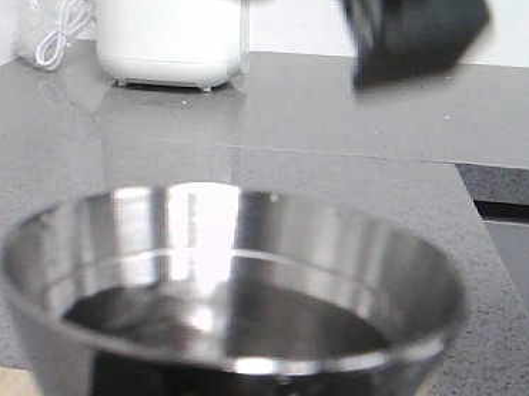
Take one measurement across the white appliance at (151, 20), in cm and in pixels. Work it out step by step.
Real size: about 20.3 cm
Opposite edges: (95, 16), (247, 29)
Size in pixels = sqrt((247 - 95)^2 + (29 - 16)^2) = 153 px
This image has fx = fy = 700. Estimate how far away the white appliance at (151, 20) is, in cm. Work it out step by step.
Distance = focal length * real size / size in pixels = 700 * 20.3 / 153 = 92.9 cm
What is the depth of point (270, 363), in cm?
7.3
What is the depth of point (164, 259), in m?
0.152
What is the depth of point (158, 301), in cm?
15.4
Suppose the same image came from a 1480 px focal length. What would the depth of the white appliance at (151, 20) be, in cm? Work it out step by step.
Distance = focal length * real size / size in pixels = 1480 * 20.3 / 153 = 196.4 cm
